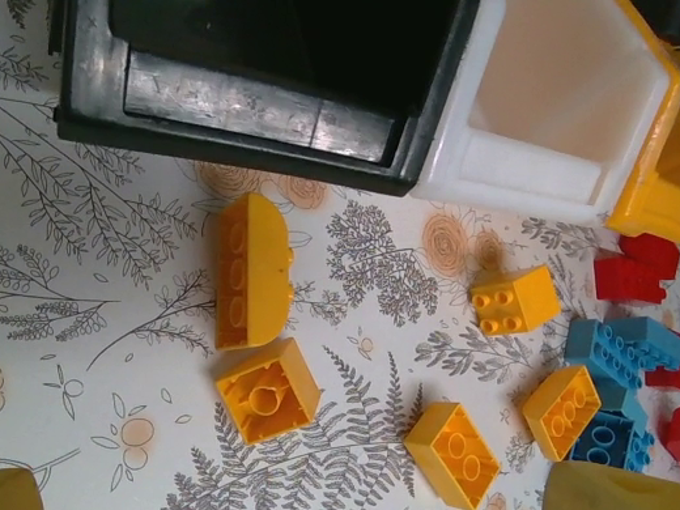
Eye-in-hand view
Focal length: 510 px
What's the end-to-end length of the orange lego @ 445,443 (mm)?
The longest visible dimension of the orange lego @ 445,443 is 53 millimetres.
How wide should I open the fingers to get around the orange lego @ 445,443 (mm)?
From the image, the width of the orange lego @ 445,443 is estimated at 36 millimetres.
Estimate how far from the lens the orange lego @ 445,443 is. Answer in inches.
The orange lego @ 445,443 has a depth from the camera of 10.3 inches.
